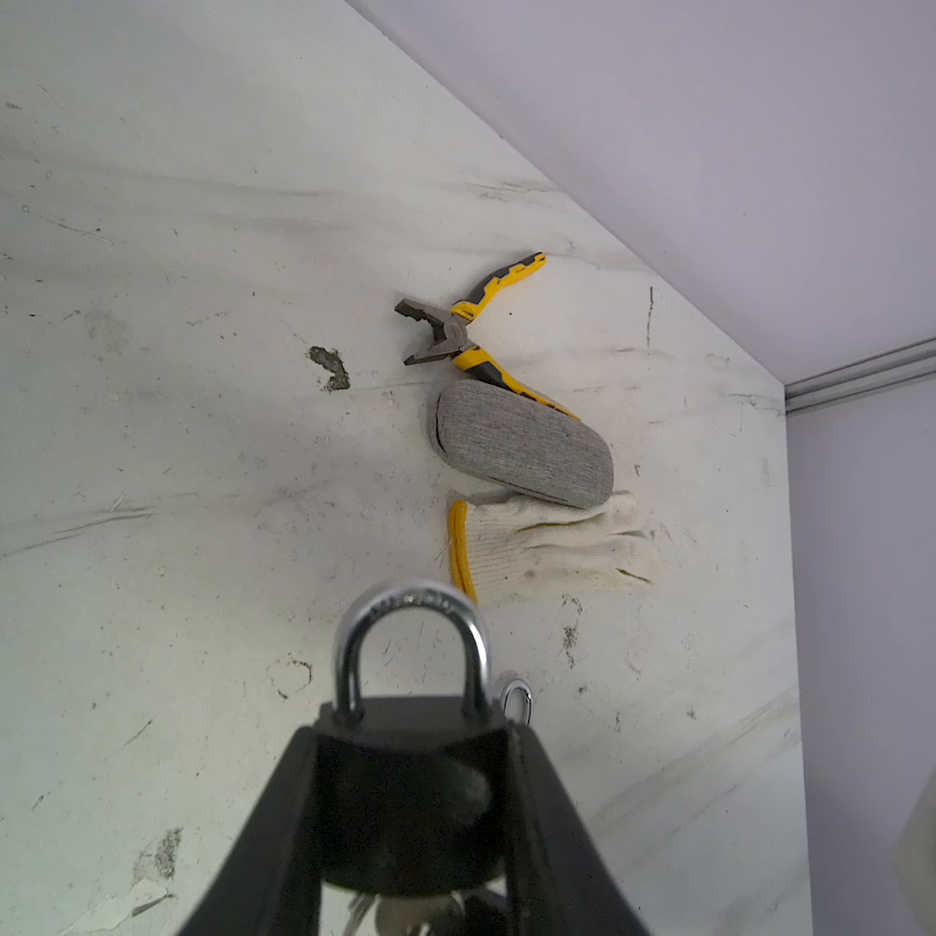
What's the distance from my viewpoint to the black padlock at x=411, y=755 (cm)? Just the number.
8
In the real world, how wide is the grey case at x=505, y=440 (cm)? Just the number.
6
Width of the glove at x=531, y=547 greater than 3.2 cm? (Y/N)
Y
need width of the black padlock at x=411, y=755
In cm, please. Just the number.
3
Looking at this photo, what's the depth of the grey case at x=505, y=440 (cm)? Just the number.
35
